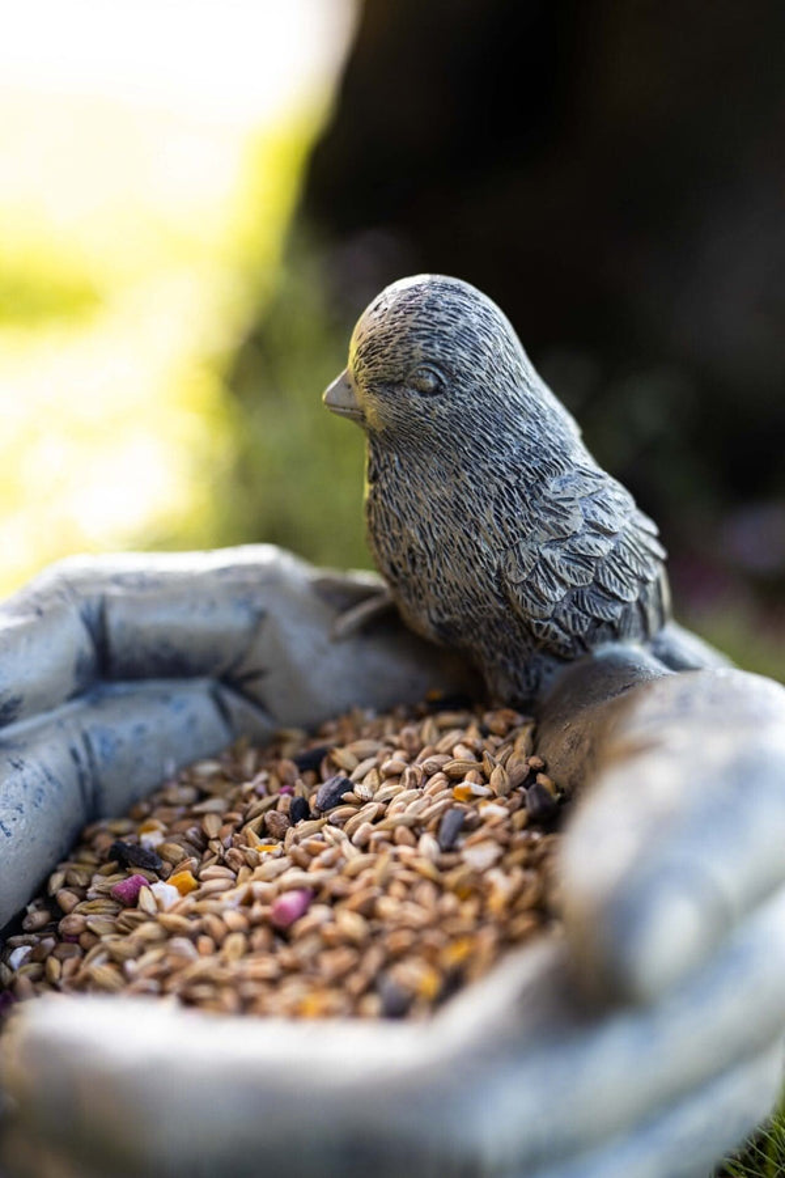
<question>Does the bird statue surpass 3.5 inches in width?</question>
<answer>No.</answer>
<question>Estimate how far from the lens the bird statue is. Answer in inches. No need to be exact. Digits only.</question>
<answer>12</answer>
